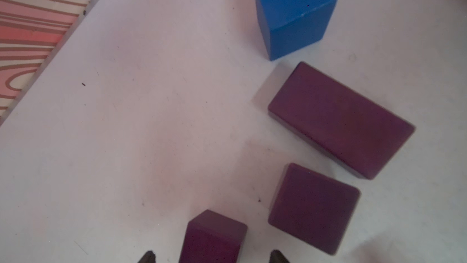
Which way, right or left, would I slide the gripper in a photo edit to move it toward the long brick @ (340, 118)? right
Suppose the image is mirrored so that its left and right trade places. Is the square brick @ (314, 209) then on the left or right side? left
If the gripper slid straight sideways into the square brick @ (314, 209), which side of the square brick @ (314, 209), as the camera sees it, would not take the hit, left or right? right
